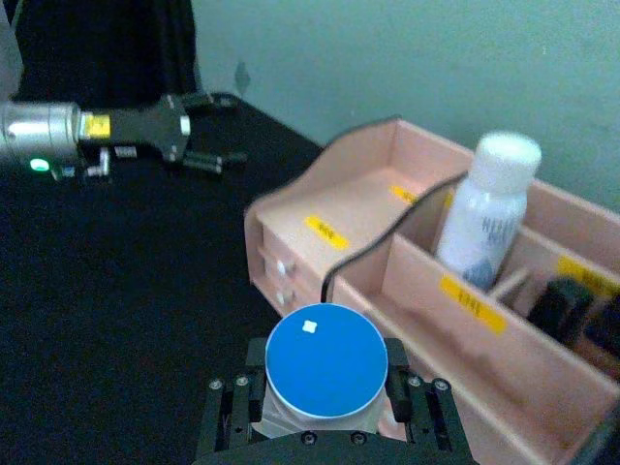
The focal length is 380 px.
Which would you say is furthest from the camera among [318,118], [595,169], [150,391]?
[318,118]

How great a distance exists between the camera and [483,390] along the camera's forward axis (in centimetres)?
25.8

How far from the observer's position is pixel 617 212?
0.346 m

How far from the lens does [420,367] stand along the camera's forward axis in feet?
0.740

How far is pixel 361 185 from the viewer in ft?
1.287

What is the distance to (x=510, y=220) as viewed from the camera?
0.232 metres

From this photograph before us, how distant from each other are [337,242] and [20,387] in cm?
27.4

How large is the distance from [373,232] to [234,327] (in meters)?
0.151

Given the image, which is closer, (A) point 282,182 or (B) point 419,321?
(B) point 419,321

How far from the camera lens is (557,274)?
25.6 centimetres

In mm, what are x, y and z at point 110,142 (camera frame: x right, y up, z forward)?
(-177, 81, 342)

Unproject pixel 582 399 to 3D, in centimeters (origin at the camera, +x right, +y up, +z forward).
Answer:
(15.1, -9.2, 20.8)

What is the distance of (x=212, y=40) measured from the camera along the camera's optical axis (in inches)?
33.23

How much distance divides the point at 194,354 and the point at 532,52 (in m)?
0.411

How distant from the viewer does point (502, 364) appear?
0.246m

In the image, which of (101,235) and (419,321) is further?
(101,235)

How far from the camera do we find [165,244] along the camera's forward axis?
43.3cm

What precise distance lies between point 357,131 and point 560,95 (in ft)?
0.616

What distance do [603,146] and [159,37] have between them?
0.874m

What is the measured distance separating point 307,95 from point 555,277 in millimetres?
500

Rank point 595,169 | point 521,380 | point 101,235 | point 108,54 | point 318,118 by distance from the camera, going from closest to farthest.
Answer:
point 521,380 < point 595,169 < point 101,235 < point 318,118 < point 108,54

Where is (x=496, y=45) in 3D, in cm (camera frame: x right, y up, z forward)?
(18.9, 18.8, 37.8)

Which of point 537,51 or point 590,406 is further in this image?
point 537,51
